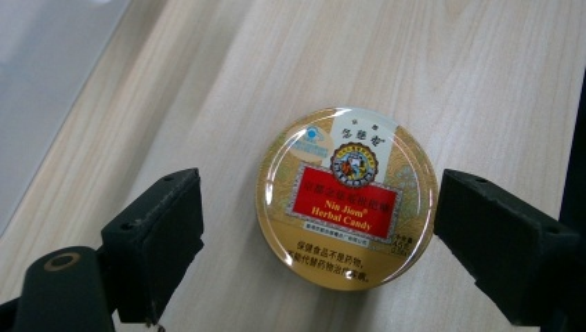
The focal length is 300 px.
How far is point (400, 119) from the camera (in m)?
0.146
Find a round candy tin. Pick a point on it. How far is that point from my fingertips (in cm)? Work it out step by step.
Where the fingertips would meet: at (318, 186), depth ≈ 11.4 cm
Round candy tin: at (347, 186), depth ≈ 11.5 cm
Ahead = object depth - fingertip depth = 11.5 - 11.4 = 0.1 cm
Right of the fingertips ≈ 1.1 cm
Down from the fingertips ≈ 0.0 cm
Straight-line distance = sqrt(ahead^2 + right^2 + down^2) = sqrt(0.1^2 + 1.1^2 + 0.0^2) = 1.1 cm
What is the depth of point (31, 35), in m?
0.157
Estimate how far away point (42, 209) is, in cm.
13.9
